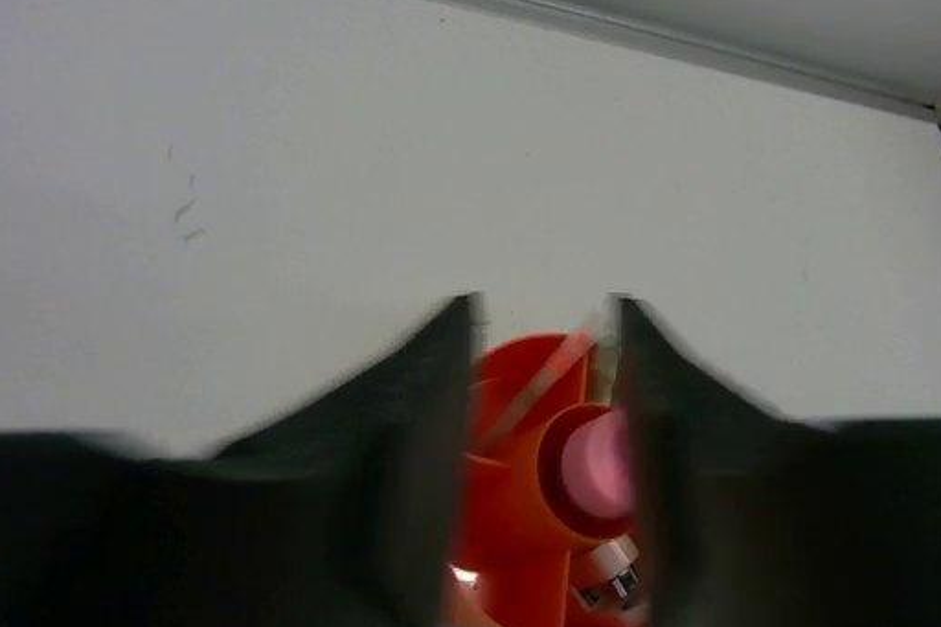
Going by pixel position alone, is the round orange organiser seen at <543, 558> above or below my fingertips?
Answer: The round orange organiser seen at <543, 558> appears below the fingertips in the camera image.
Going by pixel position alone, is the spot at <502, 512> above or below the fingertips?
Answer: The spot at <502, 512> appears below the fingertips in the image.
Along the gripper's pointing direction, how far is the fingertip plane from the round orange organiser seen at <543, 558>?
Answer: The along-axis distance from the fingertips to the round orange organiser seen at <543, 558> works out to 1.5 cm.
